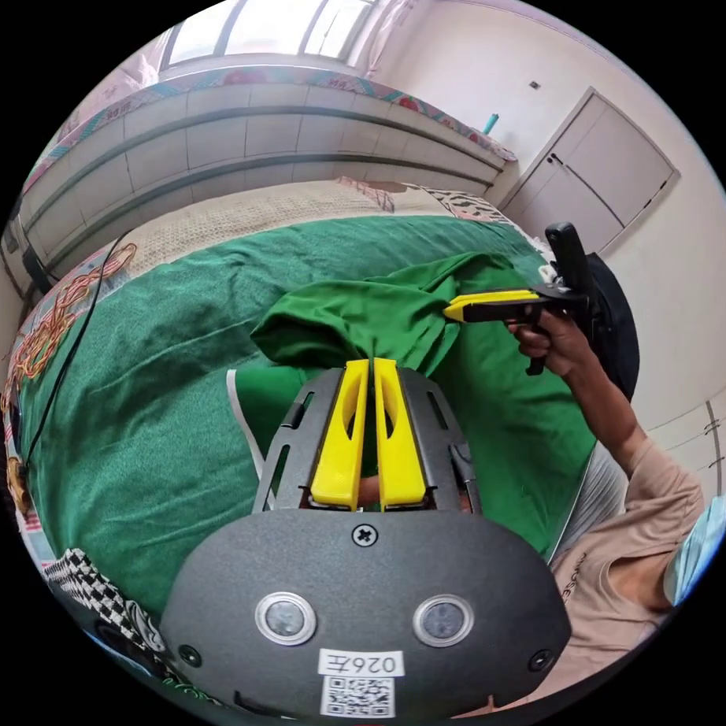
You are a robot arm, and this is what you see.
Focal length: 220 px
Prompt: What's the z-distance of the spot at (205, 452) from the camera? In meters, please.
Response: About 0.215 m.

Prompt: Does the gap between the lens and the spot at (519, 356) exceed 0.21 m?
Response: Yes.

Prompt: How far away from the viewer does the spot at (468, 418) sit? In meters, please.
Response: About 0.327 m.

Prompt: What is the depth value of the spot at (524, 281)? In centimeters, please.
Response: About 60.5 cm.

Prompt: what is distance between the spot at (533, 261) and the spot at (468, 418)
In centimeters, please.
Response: About 92.8 cm.

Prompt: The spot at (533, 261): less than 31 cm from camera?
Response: No.

